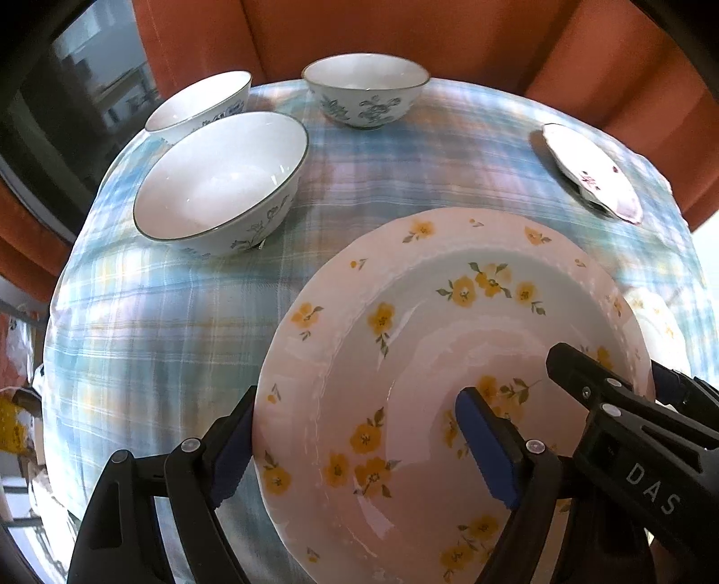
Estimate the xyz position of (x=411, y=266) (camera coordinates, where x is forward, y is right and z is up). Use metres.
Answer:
(0.112, 0.020, 0.019)

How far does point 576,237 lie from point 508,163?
109mm

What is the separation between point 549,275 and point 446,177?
0.503ft

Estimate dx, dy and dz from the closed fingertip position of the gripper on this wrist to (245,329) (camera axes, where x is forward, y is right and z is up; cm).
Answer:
(4.1, -7.8, 2.4)

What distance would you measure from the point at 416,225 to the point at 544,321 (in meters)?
0.083

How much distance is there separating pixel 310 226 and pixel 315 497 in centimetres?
17.9

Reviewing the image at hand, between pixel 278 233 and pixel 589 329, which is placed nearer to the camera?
pixel 589 329

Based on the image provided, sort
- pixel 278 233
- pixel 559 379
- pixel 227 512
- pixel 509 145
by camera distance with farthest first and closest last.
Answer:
pixel 509 145, pixel 278 233, pixel 227 512, pixel 559 379

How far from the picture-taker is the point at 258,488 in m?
0.139

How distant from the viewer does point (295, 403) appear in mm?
92

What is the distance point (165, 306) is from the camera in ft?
0.574

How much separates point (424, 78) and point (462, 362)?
0.253m

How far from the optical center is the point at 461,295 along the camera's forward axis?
0.123 m

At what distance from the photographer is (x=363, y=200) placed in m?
0.210

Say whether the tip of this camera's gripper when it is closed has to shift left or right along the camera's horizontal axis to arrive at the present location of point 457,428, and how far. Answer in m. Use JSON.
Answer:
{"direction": "right", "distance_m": 0.044}

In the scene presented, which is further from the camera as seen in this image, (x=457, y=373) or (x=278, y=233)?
(x=278, y=233)

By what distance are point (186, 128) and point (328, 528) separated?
0.303 m

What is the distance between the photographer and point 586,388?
0.258ft

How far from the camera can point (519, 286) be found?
4.77 inches

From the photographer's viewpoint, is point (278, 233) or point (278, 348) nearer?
point (278, 348)

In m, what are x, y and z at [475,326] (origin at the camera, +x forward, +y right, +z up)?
(0.125, 0.055, -0.006)

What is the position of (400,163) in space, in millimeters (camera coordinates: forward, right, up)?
(228, 35, 138)

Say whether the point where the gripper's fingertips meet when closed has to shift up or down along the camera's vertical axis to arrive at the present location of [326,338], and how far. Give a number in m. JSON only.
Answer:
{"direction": "up", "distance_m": 0.026}

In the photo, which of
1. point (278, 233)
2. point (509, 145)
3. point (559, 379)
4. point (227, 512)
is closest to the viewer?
point (559, 379)

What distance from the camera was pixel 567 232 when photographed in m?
0.212

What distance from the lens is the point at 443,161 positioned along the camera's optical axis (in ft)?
0.763

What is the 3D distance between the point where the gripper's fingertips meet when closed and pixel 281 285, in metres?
0.093
